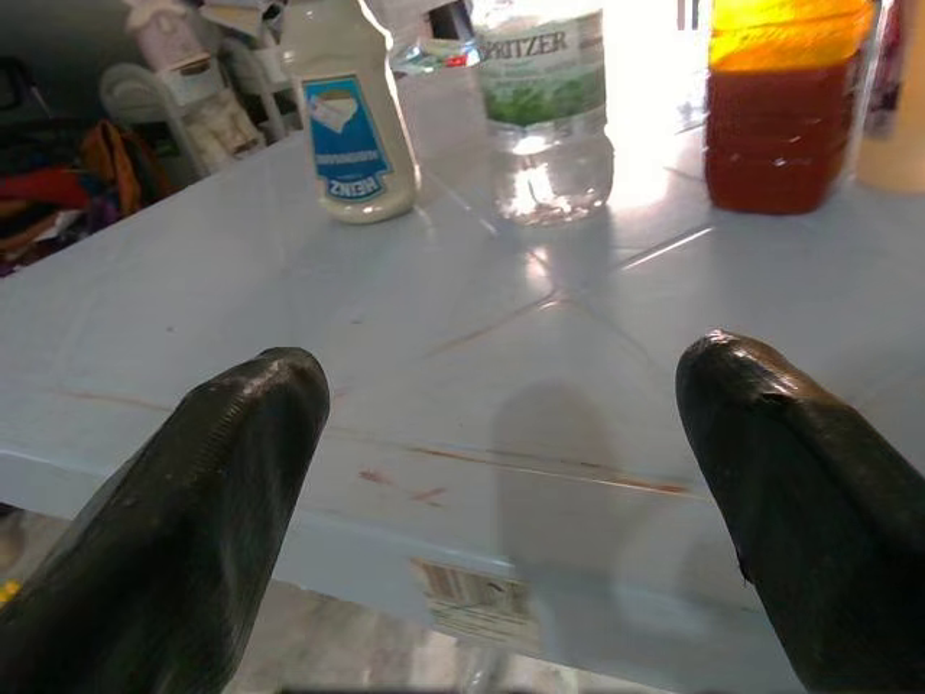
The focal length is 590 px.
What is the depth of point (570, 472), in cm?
16.5
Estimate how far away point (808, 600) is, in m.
0.067
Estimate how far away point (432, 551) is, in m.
0.158
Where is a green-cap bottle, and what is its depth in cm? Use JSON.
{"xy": [548, 101], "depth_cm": 27.0}
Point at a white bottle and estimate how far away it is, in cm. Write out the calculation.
Location: (353, 130)
Endpoints: (302, 117), (397, 98)
Size in the image = √((397 − 302)² + (117 − 98)²) = 97 px
Real size ≈ 5.3 cm
Distance = focal length × real size ÷ size in the image = 590 × 5.3 ÷ 97 = 32.2 cm
